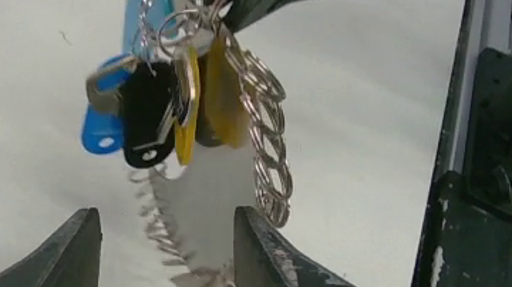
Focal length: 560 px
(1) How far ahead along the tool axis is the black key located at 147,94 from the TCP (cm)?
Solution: 4.7
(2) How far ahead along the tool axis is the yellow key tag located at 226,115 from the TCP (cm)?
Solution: 3.4
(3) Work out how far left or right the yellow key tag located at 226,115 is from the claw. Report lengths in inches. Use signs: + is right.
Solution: +0.7
